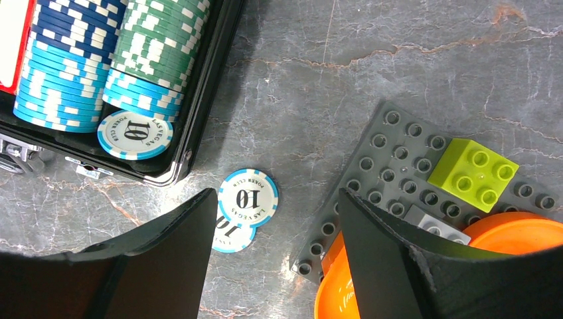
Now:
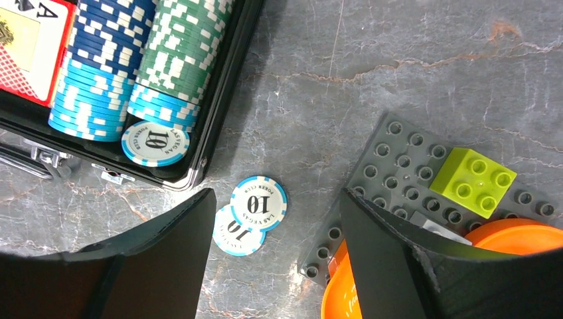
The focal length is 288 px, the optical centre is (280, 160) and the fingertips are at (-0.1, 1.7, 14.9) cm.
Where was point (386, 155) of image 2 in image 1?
[383, 147]
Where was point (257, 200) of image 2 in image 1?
[246, 194]
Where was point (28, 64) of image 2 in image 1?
out of view
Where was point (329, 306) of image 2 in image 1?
[323, 303]
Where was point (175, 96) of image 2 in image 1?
[155, 83]
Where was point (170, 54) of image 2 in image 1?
[148, 35]
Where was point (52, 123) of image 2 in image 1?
[17, 112]
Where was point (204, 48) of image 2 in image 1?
[186, 29]
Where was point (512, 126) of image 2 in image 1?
[513, 116]
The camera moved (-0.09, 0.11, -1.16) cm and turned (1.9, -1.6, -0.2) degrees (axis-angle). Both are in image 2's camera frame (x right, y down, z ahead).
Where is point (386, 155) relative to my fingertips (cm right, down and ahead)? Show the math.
Same point in image 1: (383, 147)
Lens distortion: small
Corrected for the turn = (383, 147) rotated by (-1.9, 1.6, 0.2) degrees = (392, 157)
Parallax in x = 392 - 386 = 6 px, too small to triangulate
Estimated depth ~ 18.5 cm
Right of the camera = (x - centre x) * depth / focal length = (386 - 280) * 18.5 / 288 = 6.8 cm
Down from the camera = (y - centre y) * depth / focal length = (155 - 160) * 18.5 / 288 = -0.3 cm
From the fingertips = (right, down, depth) - fingertips = (6.8, -0.3, 18.5) - (-0.1, 1.7, 14.9) = (6.9, -2.0, 3.6) cm
If I closed now, would that point be between the fingertips? no
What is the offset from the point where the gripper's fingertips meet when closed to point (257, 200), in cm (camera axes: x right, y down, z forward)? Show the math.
Same point in image 1: (246, 194)
Lens distortion: small
Corrected for the turn = (246, 194) rotated by (-1.9, 1.6, 0.2) degrees = (254, 204)
Parallax in y = 204 - 200 = 4 px, too small to triangulate
Estimated depth ~ 20.3 cm
Right of the camera = (x - centre x) * depth / focal length = (257 - 280) * 20.3 / 288 = -1.6 cm
Down from the camera = (y - centre y) * depth / focal length = (200 - 160) * 20.3 / 288 = 2.8 cm
From the fingertips = (right, down, depth) - fingertips = (-1.6, 2.8, 20.3) - (-0.1, 1.7, 14.9) = (-1.5, 1.1, 5.4) cm
If I closed now, would that point be between the fingertips? no
